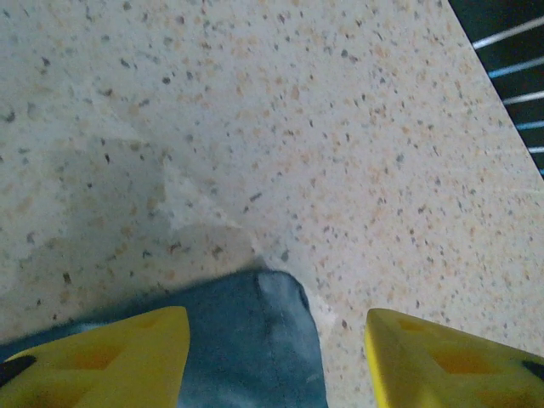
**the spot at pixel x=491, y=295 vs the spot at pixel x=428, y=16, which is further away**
the spot at pixel x=491, y=295

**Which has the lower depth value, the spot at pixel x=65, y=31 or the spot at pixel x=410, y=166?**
the spot at pixel x=65, y=31

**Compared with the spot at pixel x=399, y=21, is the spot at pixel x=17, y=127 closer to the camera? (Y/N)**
Y

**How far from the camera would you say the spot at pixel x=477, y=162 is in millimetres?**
172 mm

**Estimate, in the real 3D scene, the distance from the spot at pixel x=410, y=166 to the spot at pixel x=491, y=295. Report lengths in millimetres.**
98 mm

